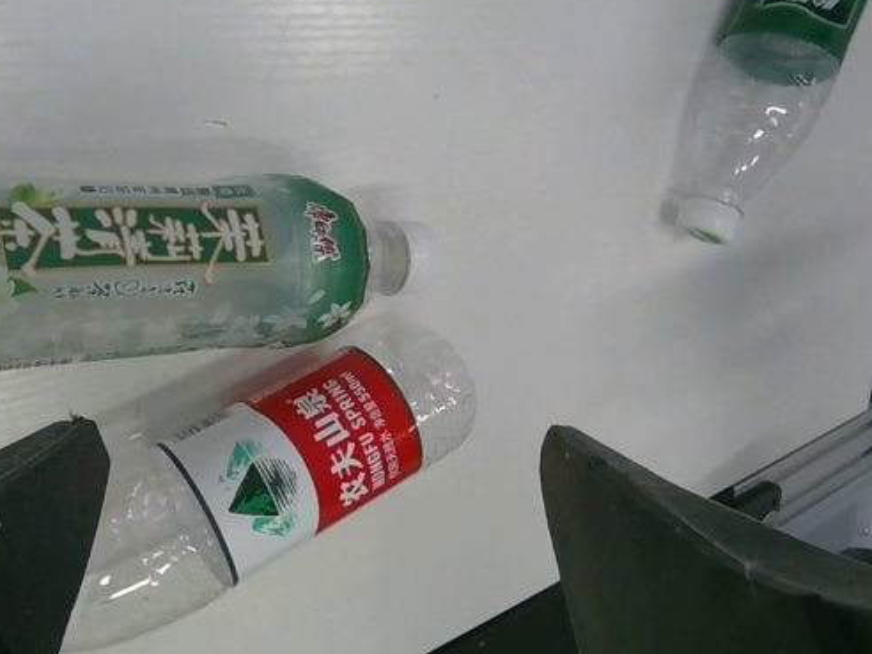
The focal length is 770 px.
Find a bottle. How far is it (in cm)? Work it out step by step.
Pixel: (768, 71)
Edges: (720, 40), (827, 91)
Span in pixels = sqrt((827 - 720)^2 + (91 - 40)^2) = 119 px
Real span ≈ 6.5 cm
Distance from the camera = focal length * real span / span in pixels = 770 * 6.5 / 119 = 42.1 cm
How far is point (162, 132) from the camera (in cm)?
28.9
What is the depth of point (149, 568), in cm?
27.1
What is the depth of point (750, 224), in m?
0.52
